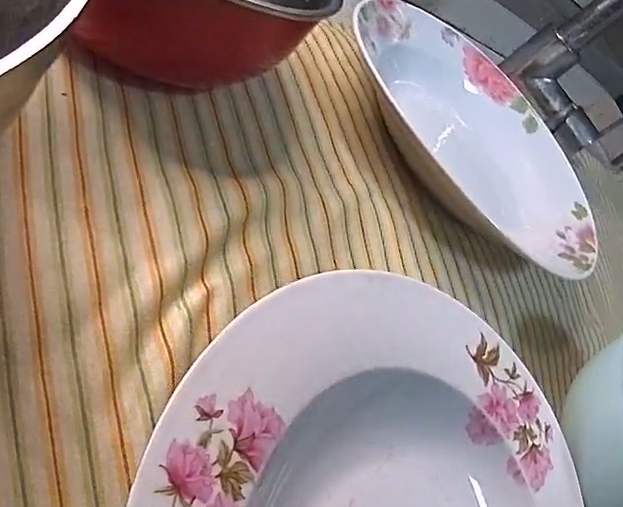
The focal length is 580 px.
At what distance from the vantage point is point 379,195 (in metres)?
0.245

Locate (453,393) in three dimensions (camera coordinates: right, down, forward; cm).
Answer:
(4.5, 4.1, 17.4)

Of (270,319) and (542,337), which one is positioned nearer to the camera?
(270,319)

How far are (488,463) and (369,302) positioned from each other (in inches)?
2.86

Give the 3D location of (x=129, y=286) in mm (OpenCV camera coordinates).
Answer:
(-50, 8, 155)

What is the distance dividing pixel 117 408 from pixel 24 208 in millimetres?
62

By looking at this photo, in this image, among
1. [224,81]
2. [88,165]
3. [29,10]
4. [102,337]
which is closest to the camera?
[29,10]

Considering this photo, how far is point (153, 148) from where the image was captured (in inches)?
7.30

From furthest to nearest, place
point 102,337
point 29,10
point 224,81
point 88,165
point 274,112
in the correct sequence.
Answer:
1. point 274,112
2. point 224,81
3. point 88,165
4. point 102,337
5. point 29,10

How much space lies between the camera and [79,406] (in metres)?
0.132

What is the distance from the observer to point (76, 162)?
0.541ft

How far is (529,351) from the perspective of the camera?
0.268m

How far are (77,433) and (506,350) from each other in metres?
0.143

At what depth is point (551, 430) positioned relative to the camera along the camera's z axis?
0.645 feet

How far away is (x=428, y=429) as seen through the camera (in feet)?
0.561

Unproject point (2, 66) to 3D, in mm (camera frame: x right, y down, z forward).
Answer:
(-49, -34, 84)

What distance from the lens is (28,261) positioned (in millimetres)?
141

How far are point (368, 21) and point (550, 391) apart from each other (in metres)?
0.199

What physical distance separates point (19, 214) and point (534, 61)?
372mm

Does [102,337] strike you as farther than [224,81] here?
No

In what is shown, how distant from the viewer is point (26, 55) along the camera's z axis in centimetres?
8.8

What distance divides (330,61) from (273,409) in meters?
0.203

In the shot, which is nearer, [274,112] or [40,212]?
[40,212]
